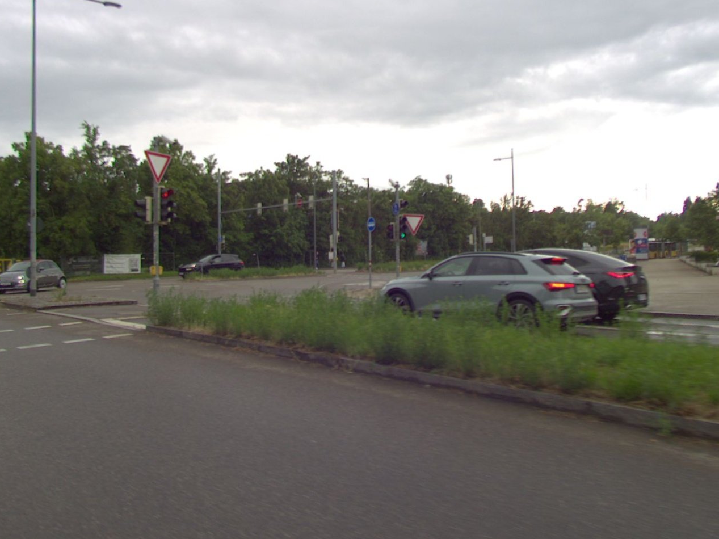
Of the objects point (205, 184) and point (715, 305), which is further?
point (205, 184)

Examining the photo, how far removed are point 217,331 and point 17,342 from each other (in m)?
3.67

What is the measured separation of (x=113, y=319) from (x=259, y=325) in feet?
20.4

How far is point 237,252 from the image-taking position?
197 feet

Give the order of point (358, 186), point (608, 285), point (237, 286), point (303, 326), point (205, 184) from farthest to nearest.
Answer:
1. point (358, 186)
2. point (205, 184)
3. point (237, 286)
4. point (608, 285)
5. point (303, 326)

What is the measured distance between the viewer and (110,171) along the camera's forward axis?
4655cm

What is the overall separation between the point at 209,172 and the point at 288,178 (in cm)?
1139

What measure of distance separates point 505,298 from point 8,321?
461 inches

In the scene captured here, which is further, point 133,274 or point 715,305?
point 133,274

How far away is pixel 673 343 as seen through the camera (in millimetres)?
6657

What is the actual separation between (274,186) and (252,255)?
8.59 metres

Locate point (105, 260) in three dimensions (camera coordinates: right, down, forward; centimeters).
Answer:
(-2258, -80, 4982)

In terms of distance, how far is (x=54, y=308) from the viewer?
15.7m

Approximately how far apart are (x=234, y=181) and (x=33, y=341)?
51167 millimetres

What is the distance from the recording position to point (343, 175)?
7626cm

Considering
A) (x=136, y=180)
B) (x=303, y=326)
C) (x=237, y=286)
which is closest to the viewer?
(x=303, y=326)

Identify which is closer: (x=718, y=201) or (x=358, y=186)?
(x=718, y=201)

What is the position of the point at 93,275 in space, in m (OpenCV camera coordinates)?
(-23.25, 0.51, 49.02)

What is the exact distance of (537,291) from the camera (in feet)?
30.6

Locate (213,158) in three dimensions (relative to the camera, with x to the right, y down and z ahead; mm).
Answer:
(-16160, -12008, 61731)

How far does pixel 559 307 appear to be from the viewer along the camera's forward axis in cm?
793

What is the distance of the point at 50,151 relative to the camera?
4914 centimetres

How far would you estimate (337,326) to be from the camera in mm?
7689
